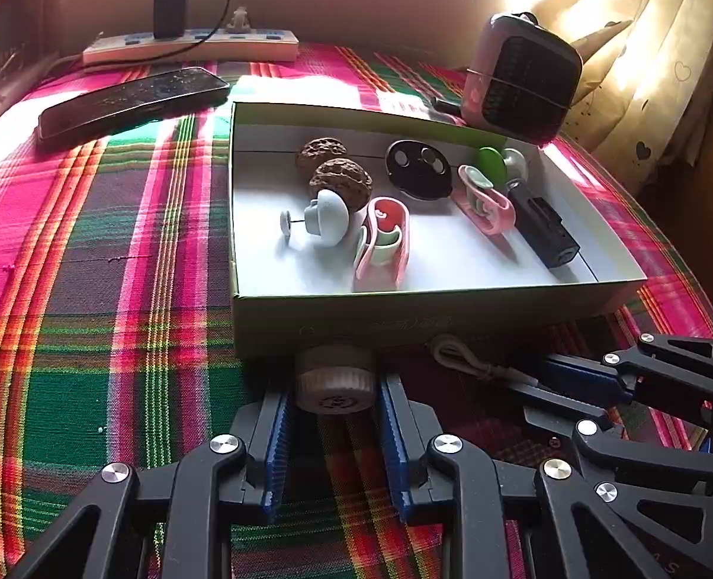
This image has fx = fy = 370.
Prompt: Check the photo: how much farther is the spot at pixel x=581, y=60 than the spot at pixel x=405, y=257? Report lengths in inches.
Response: 4.1 inches

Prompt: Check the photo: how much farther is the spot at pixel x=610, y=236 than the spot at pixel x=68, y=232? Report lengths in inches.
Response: 2.7 inches

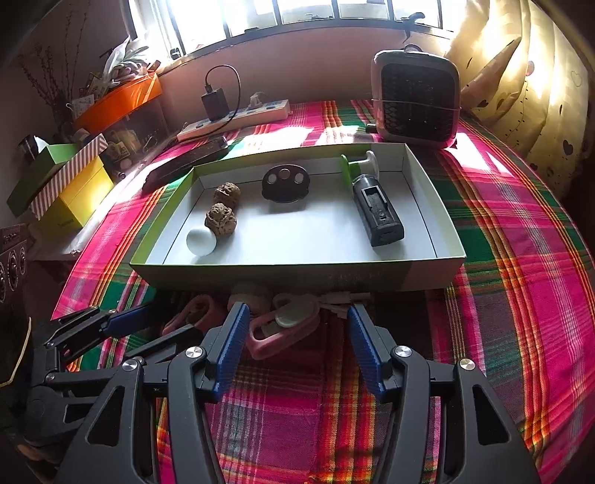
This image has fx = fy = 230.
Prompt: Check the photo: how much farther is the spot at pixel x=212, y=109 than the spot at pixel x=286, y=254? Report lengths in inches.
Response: 8.7 inches

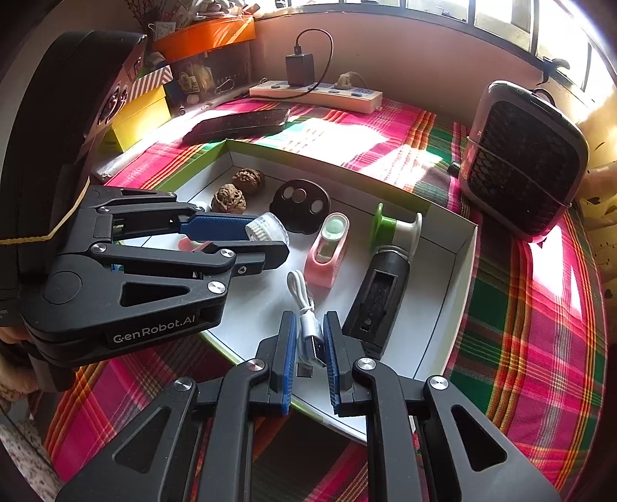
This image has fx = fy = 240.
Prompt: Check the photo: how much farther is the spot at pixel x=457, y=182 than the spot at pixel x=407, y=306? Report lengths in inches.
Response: 2.9 inches

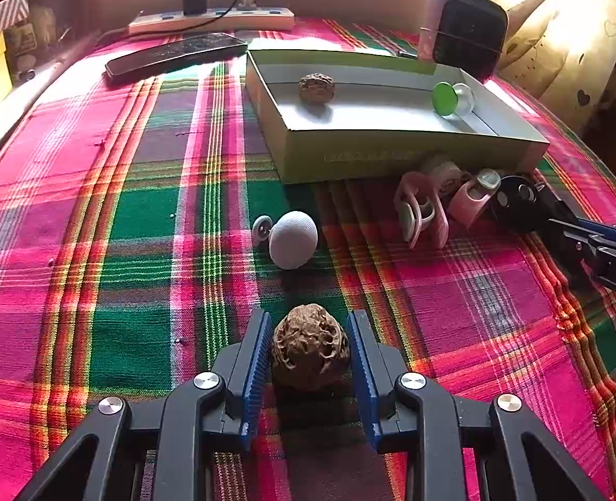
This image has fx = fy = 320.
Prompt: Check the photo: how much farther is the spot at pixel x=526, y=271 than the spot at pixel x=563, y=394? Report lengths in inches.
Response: 1.9 inches

